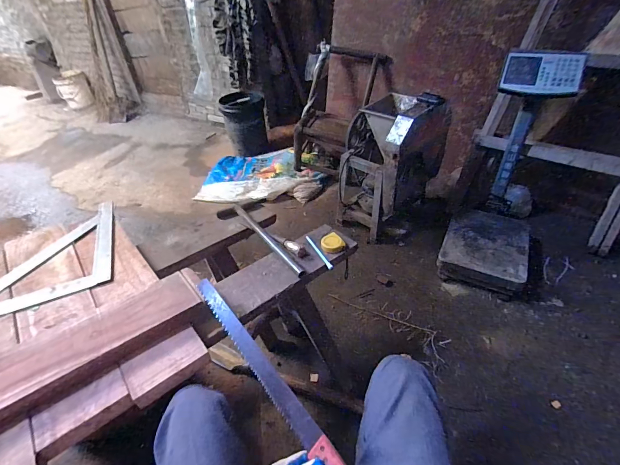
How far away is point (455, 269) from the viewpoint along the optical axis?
1296mm

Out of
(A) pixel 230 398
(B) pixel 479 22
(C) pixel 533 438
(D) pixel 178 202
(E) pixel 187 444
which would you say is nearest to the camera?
(E) pixel 187 444

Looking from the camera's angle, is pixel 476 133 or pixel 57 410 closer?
pixel 57 410

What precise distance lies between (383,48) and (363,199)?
0.90 meters

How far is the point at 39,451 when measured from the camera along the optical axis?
1.560 ft

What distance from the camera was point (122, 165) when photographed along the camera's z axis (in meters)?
2.49

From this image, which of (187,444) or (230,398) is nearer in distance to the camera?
(187,444)

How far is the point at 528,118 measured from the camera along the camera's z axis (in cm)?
134.1

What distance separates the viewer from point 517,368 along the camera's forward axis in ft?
3.31

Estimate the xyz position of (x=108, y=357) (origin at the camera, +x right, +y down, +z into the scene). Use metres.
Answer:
(-0.353, 0.219, 0.569)

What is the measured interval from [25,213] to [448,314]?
98.32 inches

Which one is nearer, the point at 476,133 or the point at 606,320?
the point at 606,320

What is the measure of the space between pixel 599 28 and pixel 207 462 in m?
1.93

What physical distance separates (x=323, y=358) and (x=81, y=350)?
0.70 m

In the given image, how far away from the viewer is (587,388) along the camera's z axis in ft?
3.24

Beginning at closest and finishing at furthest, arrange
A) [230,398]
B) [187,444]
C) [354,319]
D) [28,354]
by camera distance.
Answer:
[187,444] < [28,354] < [230,398] < [354,319]

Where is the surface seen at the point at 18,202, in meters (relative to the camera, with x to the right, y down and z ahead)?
(-1.935, -0.197, 2.157)

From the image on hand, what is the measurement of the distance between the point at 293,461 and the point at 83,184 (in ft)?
8.20

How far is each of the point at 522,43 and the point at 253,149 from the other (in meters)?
1.63

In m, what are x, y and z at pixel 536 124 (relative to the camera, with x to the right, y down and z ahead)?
(1.013, -0.481, 1.446)

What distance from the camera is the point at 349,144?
59.95 inches

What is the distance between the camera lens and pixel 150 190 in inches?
85.87

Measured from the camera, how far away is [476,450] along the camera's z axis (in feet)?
3.08
